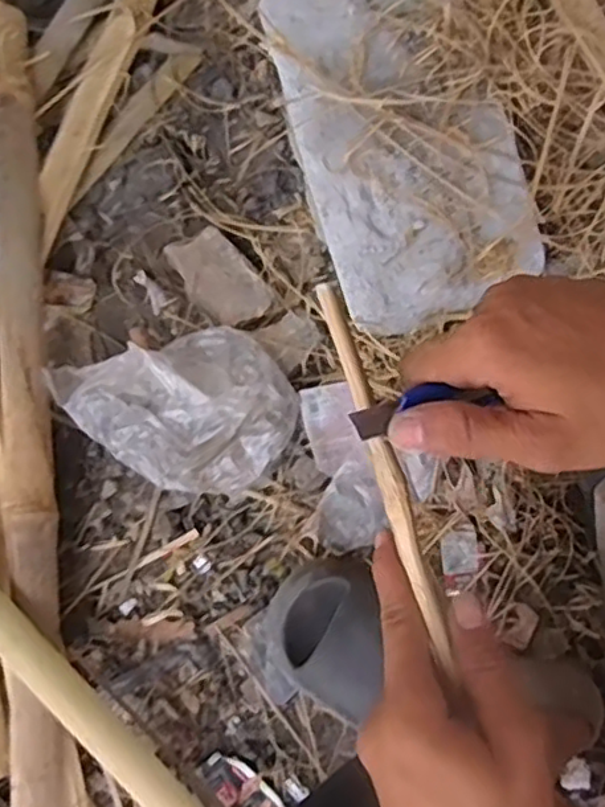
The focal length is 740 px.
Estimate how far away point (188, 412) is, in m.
0.676
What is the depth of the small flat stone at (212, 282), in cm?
75.5
